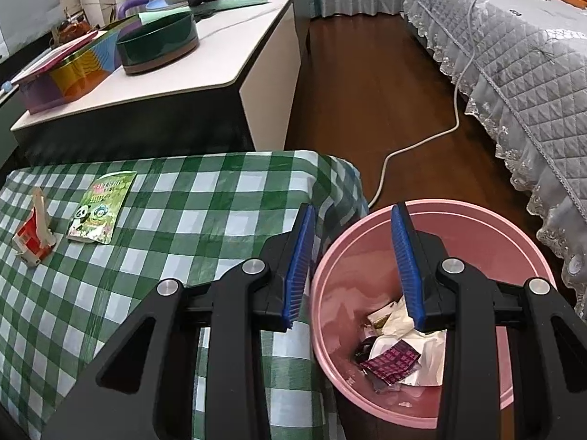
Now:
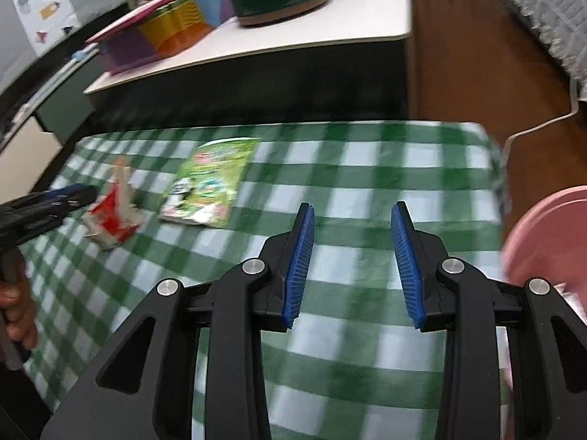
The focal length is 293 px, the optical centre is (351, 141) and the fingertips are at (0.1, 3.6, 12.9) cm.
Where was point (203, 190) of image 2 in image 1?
[95, 215]
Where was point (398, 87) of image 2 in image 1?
[237, 124]
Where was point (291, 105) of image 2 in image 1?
[164, 141]
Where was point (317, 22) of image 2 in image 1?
[181, 69]
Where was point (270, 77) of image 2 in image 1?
[143, 120]
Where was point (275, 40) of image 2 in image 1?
[148, 88]
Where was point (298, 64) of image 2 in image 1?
[166, 108]
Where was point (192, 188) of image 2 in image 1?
[89, 213]
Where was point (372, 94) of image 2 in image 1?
[223, 130]
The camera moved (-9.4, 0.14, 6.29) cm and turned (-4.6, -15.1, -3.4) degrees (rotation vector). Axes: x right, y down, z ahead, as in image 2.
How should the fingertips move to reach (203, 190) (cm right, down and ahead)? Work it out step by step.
Same point in image 1: (95, 215)
Lens distortion: too large to triangulate
Estimated depth ≈ 26.5 cm
Right of the camera ≈ -14.9 cm
Down from the camera ≈ 4.9 cm
From the fingertips = (right, down, depth) − fingertips = (-14.9, 4.9, 26.5) − (0.1, 3.6, 12.9) = (-15.0, 1.3, 13.6) cm
Between the fingers? no
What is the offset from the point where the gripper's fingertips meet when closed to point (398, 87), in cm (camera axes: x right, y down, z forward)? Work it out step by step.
Same point in image 1: (237, 124)
Lens distortion: too large to triangulate
Estimated depth ≈ 28.8 cm
Right of the camera ≈ 4.7 cm
Down from the camera ≈ -5.5 cm
From the fingertips = (right, down, depth) − fingertips = (4.7, -5.5, 28.8) − (0.1, 3.6, 12.9) = (4.6, -9.1, 15.9) cm
Between the fingers? no
